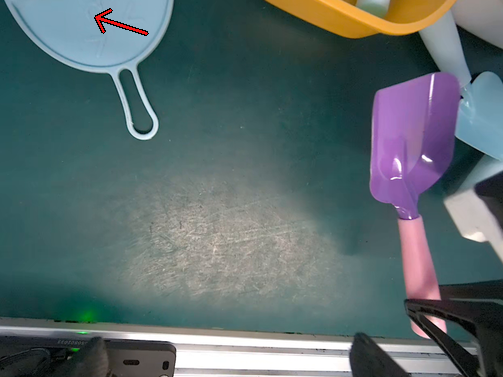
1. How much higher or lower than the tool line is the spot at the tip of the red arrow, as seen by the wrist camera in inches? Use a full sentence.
In the wrist camera image, the vertical offset of the spot at the tip of the red arrow from the gripper's pointing line is 3.8 inches up.
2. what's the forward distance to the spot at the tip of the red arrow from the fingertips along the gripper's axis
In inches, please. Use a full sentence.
Looking down the gripper's axis, the fingertips are behind the spot at the tip of the red arrow by 6.8 inches.
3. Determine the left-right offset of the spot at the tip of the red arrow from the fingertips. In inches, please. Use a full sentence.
The left/right gap between the gripper fingers and the spot at the tip of the red arrow measures 4.0 inches left.
